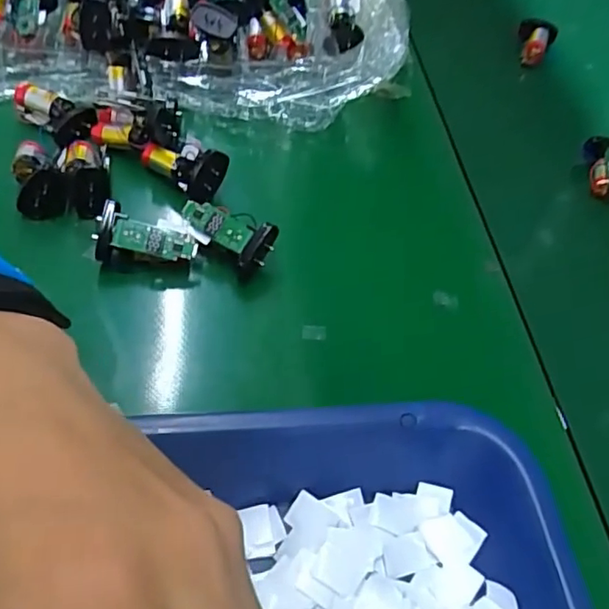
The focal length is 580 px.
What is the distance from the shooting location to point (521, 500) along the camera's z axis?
0.774 ft

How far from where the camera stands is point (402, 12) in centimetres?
48.0

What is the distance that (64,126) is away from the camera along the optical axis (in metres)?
0.367

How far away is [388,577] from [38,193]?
263 millimetres

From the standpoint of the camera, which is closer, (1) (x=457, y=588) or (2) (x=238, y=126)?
(1) (x=457, y=588)

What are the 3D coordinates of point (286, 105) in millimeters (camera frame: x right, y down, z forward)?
(-13, -139, 406)

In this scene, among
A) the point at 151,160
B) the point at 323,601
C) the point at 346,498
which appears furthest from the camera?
the point at 151,160

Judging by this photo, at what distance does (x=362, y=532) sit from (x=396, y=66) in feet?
1.015

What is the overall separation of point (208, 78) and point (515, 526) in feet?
1.118

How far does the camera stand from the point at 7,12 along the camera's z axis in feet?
1.397

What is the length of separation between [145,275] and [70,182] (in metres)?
0.064

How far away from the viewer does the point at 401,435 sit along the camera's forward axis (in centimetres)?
24.7

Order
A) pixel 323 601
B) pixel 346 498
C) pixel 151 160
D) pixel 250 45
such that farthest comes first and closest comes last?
pixel 250 45 → pixel 151 160 → pixel 346 498 → pixel 323 601

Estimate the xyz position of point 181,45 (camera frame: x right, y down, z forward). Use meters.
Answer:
(-0.083, -0.175, 0.392)

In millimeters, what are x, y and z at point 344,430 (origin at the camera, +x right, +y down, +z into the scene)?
(17, 54, 247)

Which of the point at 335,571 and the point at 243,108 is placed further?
the point at 243,108

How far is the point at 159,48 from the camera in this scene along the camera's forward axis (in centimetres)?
39.3

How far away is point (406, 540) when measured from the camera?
0.243 m

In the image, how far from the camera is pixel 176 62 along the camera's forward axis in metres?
0.404

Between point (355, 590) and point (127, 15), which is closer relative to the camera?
point (355, 590)

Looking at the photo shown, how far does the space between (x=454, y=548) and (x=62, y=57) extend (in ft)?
1.279

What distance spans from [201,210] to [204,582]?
0.236 meters

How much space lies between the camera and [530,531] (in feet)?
0.763
